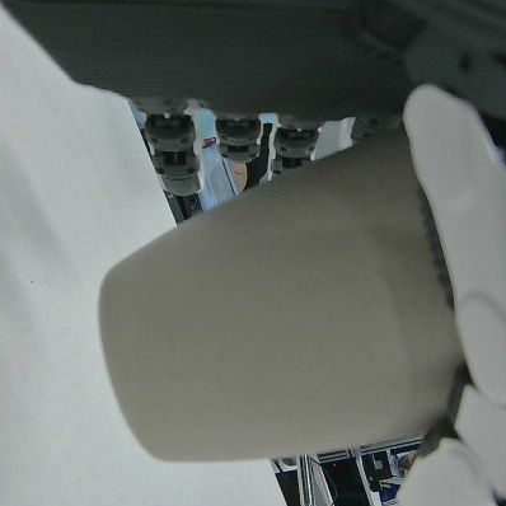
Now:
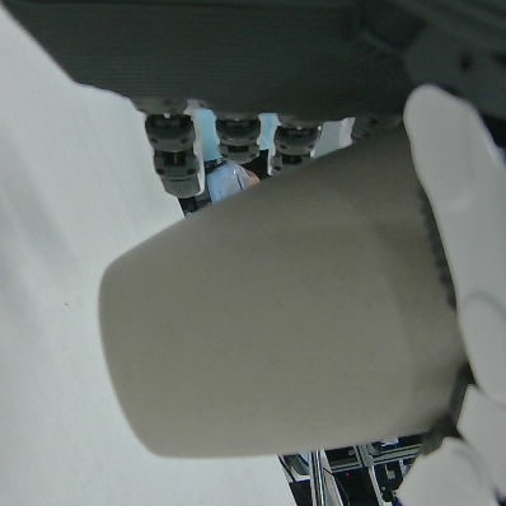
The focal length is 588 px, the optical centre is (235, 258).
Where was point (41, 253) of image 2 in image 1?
[6, 229]
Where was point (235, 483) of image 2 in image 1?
[220, 475]
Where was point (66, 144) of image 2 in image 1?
[36, 116]
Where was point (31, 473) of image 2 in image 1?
out of view
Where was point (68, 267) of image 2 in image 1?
[36, 246]
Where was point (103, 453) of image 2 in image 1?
[75, 443]
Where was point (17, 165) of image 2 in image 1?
out of view
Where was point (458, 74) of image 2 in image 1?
on the gripper
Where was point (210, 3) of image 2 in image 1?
on the gripper
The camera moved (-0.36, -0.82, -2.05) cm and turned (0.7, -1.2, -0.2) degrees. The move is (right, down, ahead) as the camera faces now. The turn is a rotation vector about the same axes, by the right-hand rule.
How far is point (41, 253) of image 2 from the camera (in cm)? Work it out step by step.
Match in image 1: (6, 229)
Lens distortion: small
Without the rotation = (6, 229) rotated by (-0.7, 1.2, 0.2) degrees = (20, 236)
Shift in x = 20 - 41 = -21 px
Pixels from centre = 20 - 235 = -215 px
Depth = (focal length * move right - pixels from centre * move ahead) / shift = (588 * (-0.36) - (-215) * (-2.05)) / (-21) = (-211.68 - 440.75) / (-21) = -652.43 / (-21) = 31.1 cm
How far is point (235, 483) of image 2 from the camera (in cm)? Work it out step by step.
Match in image 1: (220, 475)
Lens distortion: small
Without the rotation = (220, 475) rotated by (-0.7, 1.2, 0.2) degrees = (232, 483)
Shift in x = 232 - 235 = -3 px, too small to triangulate
Estimated depth ≈ 51.5 cm
